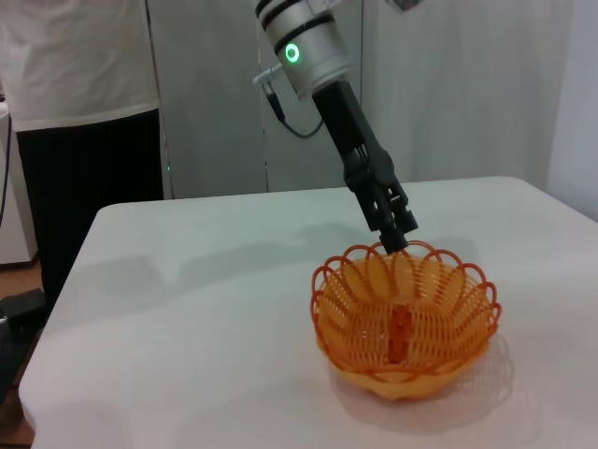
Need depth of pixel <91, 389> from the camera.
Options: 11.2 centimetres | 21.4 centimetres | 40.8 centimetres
40.8 centimetres
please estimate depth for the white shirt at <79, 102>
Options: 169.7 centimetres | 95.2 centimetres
95.2 centimetres
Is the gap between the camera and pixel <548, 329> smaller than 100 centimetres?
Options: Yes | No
Yes
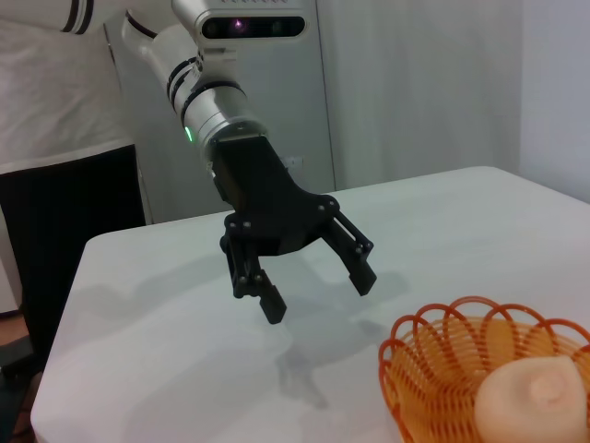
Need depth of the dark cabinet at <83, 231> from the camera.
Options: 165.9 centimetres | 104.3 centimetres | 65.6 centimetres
104.3 centimetres
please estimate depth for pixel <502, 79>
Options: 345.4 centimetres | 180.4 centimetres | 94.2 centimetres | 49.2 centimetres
94.2 centimetres
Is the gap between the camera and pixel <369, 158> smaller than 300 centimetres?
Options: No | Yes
Yes
